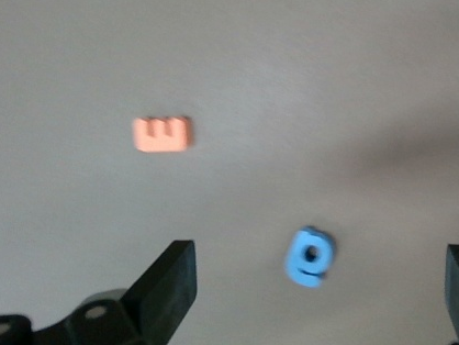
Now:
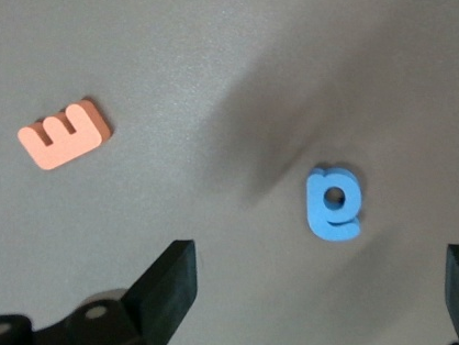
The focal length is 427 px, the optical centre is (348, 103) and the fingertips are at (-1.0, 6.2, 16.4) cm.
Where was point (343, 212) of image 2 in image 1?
[312, 266]
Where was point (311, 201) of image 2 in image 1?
[294, 248]
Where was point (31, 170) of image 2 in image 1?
[129, 146]
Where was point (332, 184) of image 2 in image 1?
[313, 243]
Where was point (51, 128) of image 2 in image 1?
[155, 125]
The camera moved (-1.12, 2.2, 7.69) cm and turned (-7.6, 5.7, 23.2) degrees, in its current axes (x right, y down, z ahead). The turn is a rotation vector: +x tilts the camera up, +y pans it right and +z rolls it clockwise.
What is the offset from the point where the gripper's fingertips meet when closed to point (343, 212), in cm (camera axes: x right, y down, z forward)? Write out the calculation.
In image 1: (312, 266)
Lens distortion: small
Without the rotation = (312, 266) rotated by (7.6, -5.7, -23.2) degrees = (326, 215)
Disparity in x = 326 - 343 = -17 px
Pixels from centre = 326 - 348 = -22 px
Depth = (focal length · move right - pixels from centre · move ahead) / disparity = (427 · (-1.12) - (-22) · 7.69) / (-17) = (-478.24 - (-169.18)) / (-17) = -309.06 / (-17) = 18.2 cm
Right of the camera = (x - centre x) · depth / focal length = (343 - 348) · 18.2 / 427 = -0.2 cm
Down from the camera = (y - centre y) · depth / focal length = (212 - 103) · 18.2 / 427 = 4.6 cm
Offset = (right, down, depth) - fingertips = (-0.2, 4.6, 18.2) - (-1.0, 6.2, 16.4) = (0.8, -1.6, 1.8) cm
Is that point where the fingertips would close? no
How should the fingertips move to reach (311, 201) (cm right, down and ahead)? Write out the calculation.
In image 1: (294, 248)
Lens distortion: small
Without the rotation = (294, 248) rotated by (7.6, -5.7, -23.2) degrees = (303, 207)
Disparity in x = 303 - 311 = -8 px, too small to triangulate
Depth by eye ≈ 18.6 cm
Right of the camera = (x - centre x) · depth / focal length = (311 - 348) · 18.6 / 427 = -1.6 cm
Down from the camera = (y - centre y) · depth / focal length = (201 - 103) · 18.6 / 427 = 4.3 cm
Offset = (right, down, depth) - fingertips = (-1.6, 4.3, 18.6) - (-1.0, 6.2, 16.4) = (-0.6, -1.9, 2.2) cm
Is that point where the fingertips would close? no
